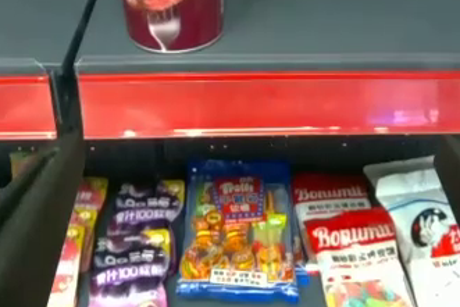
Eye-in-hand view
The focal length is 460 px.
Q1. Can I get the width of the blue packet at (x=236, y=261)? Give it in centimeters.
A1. My estimate is 14.9 cm.

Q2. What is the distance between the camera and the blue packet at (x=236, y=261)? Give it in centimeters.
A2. Close to 61.9 cm.

